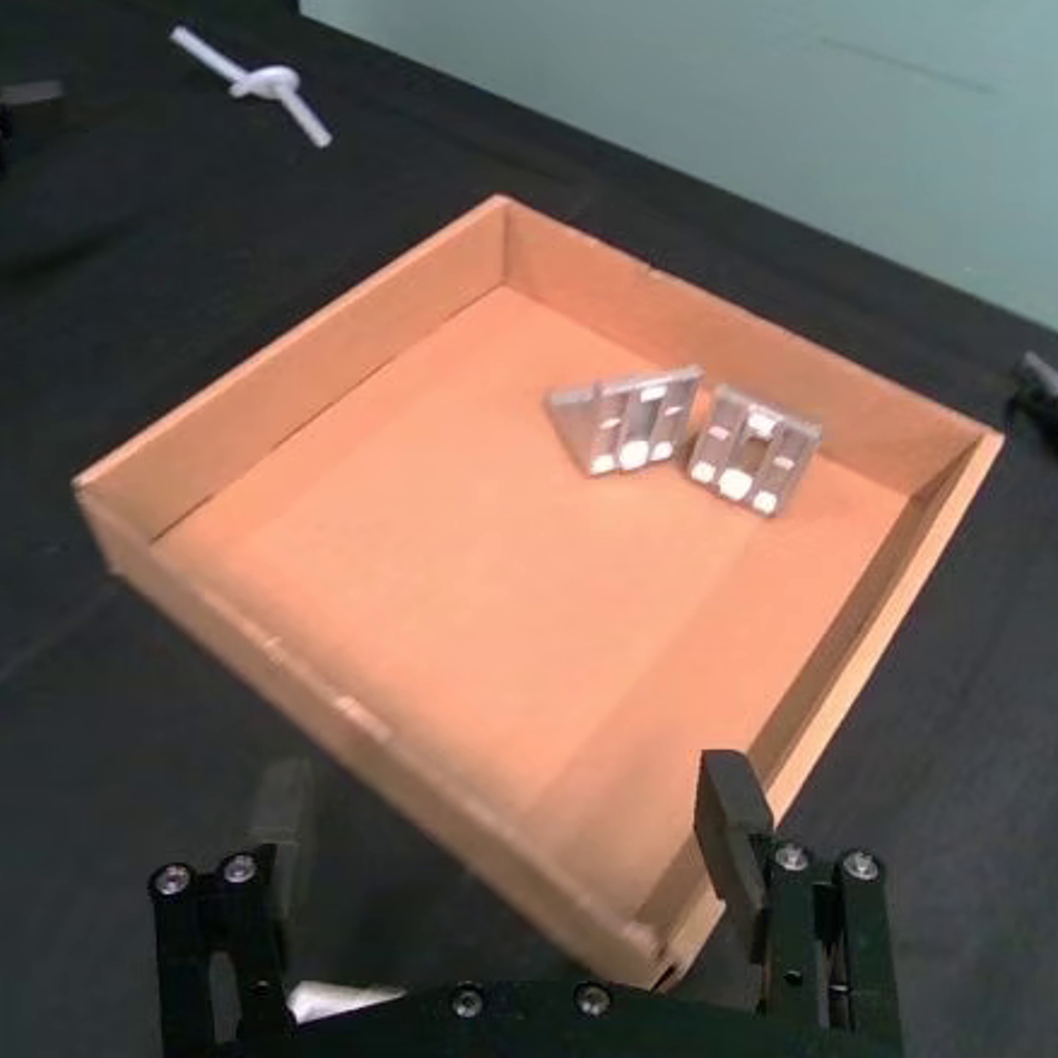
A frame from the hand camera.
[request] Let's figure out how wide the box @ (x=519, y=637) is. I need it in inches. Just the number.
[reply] 7.9
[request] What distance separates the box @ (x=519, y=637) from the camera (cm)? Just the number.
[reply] 28.7
